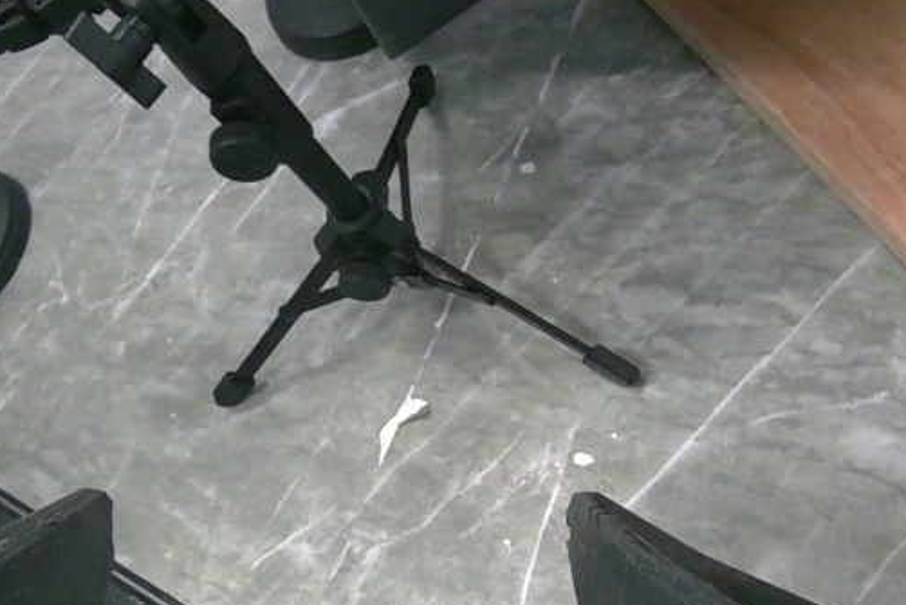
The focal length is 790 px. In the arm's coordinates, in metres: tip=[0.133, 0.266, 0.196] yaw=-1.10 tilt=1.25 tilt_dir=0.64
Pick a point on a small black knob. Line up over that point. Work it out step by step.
Small black knob: pixel (242, 143)
Spot straight below the gripper: (568, 599)
Gap right in the image ≈ -0.051 m
Gap up in the image ≈ 0.122 m
Image right, in the arm's axes = (cos(yaw), sin(yaw)) = (cos(-1.10), sin(-1.10)) = (0.454, -0.891)
Image up, in the arm's axes = (-sin(yaw), cos(yaw)) = (0.891, 0.454)
Move = gap right × image right + gap up × image up = -0.051 × (0.454, -0.891) + 0.122 × (0.891, 0.454) = (0.086, 0.101) m
Goal = tip + move = (0.133, 0.266) + (0.086, 0.101) = (0.219, 0.367) m
Length of the move = √(0.086² + 0.101²) = 0.133 m
Lined up before moving (within 0.02 m)? 0.133 ≥ 0.02, so no
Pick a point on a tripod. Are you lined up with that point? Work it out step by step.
Tripod: pixel (376, 259)
Spot straight below the gripper: (568, 599)
Gap right in the image ≈ -0.052 m
Gap up in the image ≈ 0.132 m
Image right, in the arm's axes = (cos(yaw), sin(yaw)) = (cos(-1.10), sin(-1.10)) = (0.454, -0.891)
Image up, in the arm's axes = (-sin(yaw), cos(yaw)) = (0.891, 0.454)
Move = gap right × image right + gap up × image up = -0.052 × (0.454, -0.891) + 0.132 × (0.891, 0.454) = (0.094, 0.106) m
Goal = tip + move = (0.133, 0.266) + (0.094, 0.106) = (0.227, 0.372) m
Length of the move = √(0.094² + 0.106²) = 0.142 m
Lined up (within 0.02 m)? 0.142 ≥ 0.02, so no
